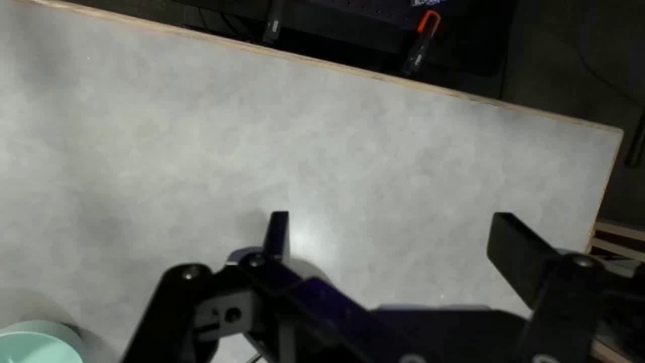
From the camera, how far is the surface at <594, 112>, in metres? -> Maybe 1.822 m.
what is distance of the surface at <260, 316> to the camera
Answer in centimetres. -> It's about 11.7 cm away.
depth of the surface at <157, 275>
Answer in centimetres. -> I'd say 58.5 cm.
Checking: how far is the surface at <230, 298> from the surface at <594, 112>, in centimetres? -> Best guess: 222.3 cm.
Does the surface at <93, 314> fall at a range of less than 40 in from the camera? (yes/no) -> yes
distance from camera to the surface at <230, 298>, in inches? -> It's 4.4 in away.
